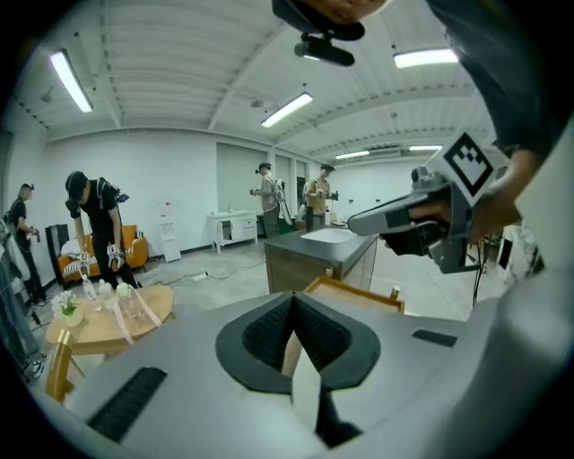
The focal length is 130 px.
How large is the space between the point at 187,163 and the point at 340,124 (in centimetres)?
350.2

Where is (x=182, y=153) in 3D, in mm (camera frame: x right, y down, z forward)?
(-2235, -1534, 2165)

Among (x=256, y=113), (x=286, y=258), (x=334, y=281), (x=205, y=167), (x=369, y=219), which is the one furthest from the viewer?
(x=205, y=167)

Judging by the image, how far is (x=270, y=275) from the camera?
789 mm

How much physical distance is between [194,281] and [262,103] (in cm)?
271.0

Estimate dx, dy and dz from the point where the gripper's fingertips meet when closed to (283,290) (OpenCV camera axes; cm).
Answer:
(-4.7, 30.3, 61.3)

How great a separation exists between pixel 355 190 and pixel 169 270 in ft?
18.051

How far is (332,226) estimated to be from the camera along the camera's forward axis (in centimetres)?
112.4

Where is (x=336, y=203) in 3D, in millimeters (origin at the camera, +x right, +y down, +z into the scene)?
(1786, -927, 5086)

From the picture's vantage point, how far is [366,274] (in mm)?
837

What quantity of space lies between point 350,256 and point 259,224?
3.317 m

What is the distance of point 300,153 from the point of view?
4264 mm

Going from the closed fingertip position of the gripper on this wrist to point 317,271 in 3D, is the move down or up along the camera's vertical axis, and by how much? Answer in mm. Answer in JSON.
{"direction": "down", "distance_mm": 125}

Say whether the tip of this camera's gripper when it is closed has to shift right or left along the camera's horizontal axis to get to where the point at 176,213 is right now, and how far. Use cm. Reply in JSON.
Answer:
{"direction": "left", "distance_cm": 231.5}

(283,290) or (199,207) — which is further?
(199,207)

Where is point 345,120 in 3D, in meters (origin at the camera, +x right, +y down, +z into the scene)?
(1.230, -2.406, 2.456)

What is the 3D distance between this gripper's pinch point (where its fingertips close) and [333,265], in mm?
409

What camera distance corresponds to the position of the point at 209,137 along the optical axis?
248.6 centimetres

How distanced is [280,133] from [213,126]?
165.4cm

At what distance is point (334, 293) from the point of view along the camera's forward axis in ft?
1.323

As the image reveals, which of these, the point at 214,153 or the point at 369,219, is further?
the point at 214,153

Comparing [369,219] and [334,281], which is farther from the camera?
[334,281]

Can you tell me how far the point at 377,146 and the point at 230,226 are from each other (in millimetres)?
4829

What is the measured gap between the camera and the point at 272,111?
2214mm

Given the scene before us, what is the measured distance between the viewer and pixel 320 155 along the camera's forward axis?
438.5 centimetres

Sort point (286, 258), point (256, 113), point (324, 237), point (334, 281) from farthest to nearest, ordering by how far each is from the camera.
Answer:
point (256, 113) → point (324, 237) → point (286, 258) → point (334, 281)

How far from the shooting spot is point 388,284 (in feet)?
4.509
